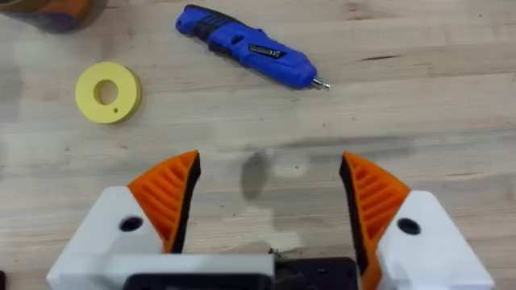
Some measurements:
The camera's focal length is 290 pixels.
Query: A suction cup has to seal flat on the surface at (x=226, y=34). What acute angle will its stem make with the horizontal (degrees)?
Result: 82
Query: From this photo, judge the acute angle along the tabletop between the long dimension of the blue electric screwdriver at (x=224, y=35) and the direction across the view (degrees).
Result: 29
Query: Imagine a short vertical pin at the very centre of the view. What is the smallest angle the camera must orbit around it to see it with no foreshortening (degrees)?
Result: 87
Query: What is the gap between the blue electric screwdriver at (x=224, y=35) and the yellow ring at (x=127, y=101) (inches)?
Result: 3.6
